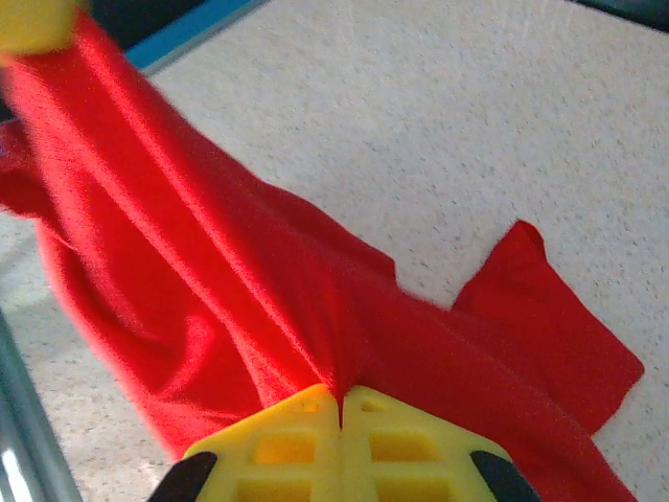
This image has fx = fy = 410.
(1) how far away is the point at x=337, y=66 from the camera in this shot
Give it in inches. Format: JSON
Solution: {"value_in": 19.6}
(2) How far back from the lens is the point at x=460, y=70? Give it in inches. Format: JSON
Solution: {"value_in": 18.1}
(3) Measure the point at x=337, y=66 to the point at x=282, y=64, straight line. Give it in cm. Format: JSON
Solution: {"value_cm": 7.2}
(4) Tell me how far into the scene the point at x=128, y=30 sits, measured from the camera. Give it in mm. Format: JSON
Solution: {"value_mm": 596}
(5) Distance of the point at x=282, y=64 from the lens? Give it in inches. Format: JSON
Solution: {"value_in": 20.3}
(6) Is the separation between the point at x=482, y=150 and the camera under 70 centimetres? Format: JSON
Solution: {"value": true}
